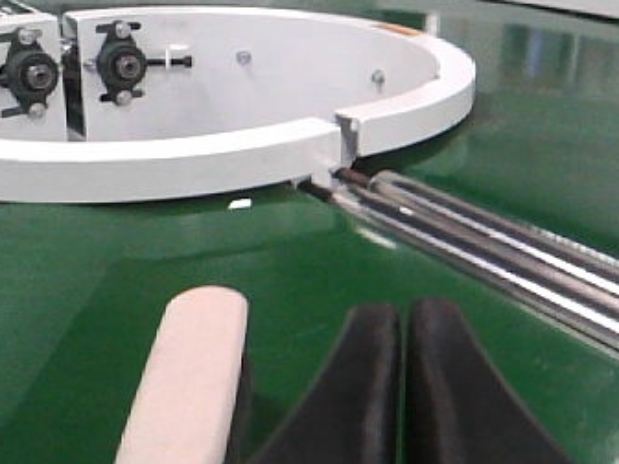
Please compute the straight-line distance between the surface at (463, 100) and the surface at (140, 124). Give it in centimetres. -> 50.6 centimetres
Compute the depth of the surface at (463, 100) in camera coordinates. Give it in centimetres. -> 84.5 centimetres
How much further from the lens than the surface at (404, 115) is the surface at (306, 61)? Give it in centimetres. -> 39.9 centimetres
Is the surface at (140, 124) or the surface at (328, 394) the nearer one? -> the surface at (328, 394)
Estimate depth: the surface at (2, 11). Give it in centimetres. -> 135.8 centimetres
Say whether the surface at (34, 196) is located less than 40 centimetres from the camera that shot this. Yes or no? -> no
